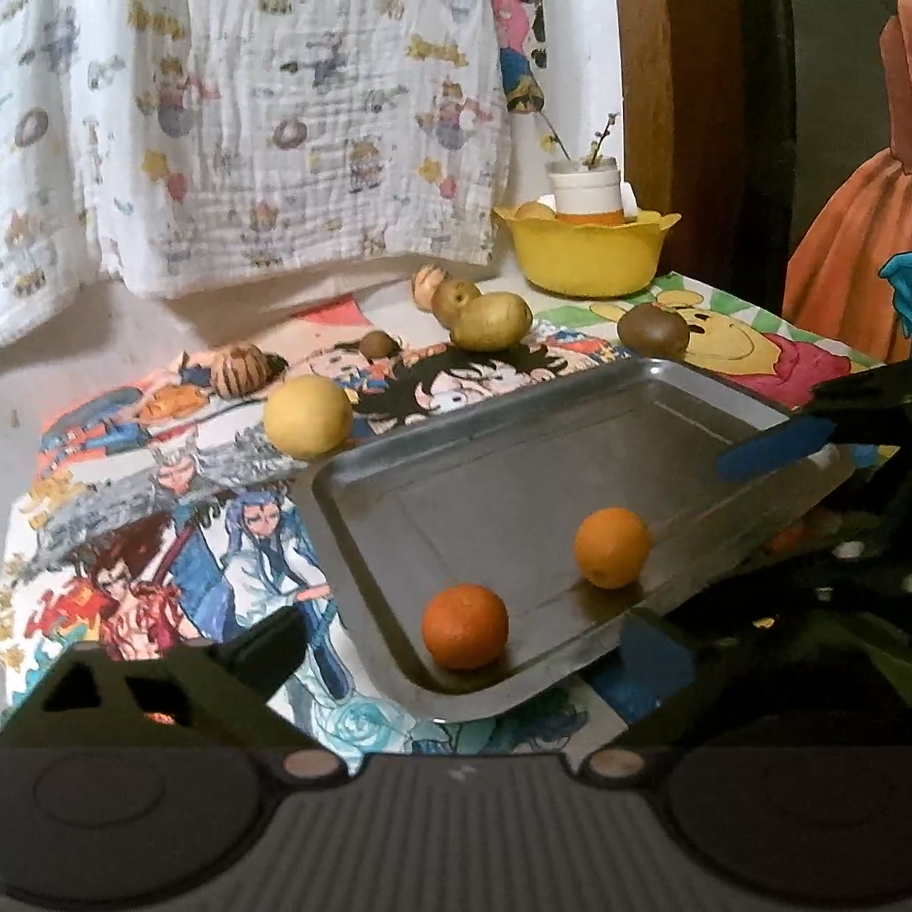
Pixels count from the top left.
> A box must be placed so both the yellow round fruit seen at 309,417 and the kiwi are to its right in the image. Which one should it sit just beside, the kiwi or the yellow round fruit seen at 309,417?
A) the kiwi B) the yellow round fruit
B)
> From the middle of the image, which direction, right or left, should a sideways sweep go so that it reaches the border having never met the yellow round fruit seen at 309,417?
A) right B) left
A)
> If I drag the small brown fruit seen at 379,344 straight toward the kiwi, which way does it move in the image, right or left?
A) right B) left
A)
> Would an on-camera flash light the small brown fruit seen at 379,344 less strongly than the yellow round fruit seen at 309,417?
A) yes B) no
A)
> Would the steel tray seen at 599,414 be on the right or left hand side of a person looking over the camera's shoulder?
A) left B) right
B)
